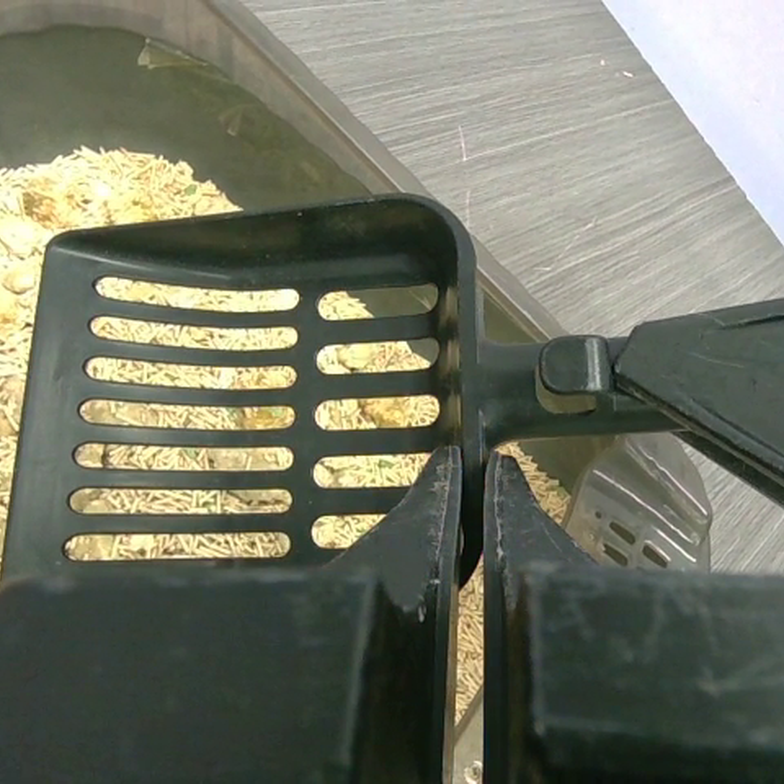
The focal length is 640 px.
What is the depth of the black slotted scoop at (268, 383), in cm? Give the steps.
Physical size ≈ 10.8 cm
Endpoints: (27, 394), (459, 376)
Apparent size = √((459 - 27)² + (394 - 376)²) = 432 px
Distance = focal length × physical size / apparent size = 640 × 10.8 / 432 = 16.0 cm
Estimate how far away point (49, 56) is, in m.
0.238
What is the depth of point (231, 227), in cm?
16.3
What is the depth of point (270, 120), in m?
0.255
